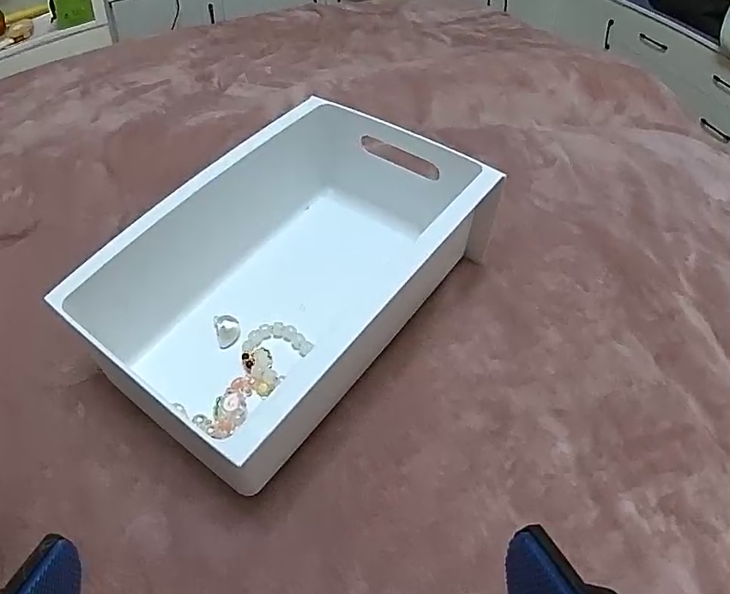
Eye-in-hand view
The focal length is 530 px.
[INFO] the point at x=208, y=275 distance to camera (meters): 0.43
[INFO] distance the point at x=529, y=81 to the point at x=289, y=568 (meters): 0.69
[INFO] the point at x=712, y=566 distance to camera (meters): 0.26
[INFO] which nearer the point at x=289, y=568 vs the point at x=529, y=81: point at x=289, y=568
[INFO] the point at x=463, y=11 depth value (meters): 1.08
[INFO] the point at x=317, y=17 ↔ the point at x=208, y=275 distance (meters): 0.89
[INFO] depth at the point at x=144, y=61 (meters): 0.93
